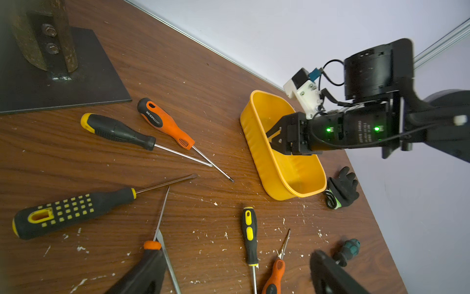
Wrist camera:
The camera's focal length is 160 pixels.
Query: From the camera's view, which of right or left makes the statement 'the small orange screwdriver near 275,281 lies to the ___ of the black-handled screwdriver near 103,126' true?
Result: Right
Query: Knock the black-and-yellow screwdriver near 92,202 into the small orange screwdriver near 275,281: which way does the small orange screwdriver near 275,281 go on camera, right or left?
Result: Right
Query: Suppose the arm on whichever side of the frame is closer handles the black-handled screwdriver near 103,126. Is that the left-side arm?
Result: Yes
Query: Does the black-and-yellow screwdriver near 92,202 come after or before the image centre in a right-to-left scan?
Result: After
